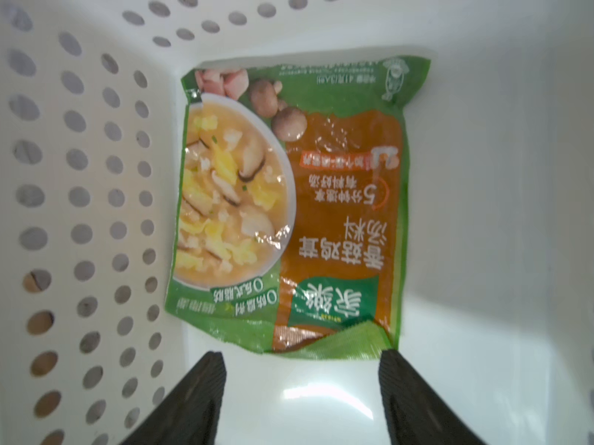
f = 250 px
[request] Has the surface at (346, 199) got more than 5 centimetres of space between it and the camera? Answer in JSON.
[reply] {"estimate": true}
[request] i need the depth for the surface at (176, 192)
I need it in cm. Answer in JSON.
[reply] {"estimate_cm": 15.1}
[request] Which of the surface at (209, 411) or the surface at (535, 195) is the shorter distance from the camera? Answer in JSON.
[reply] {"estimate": "surface at (209, 411)"}
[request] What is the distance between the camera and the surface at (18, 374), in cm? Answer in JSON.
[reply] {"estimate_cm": 8.7}
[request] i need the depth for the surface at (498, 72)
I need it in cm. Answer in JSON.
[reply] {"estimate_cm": 10.5}
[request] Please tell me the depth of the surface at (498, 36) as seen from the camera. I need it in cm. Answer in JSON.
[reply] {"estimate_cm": 10.4}
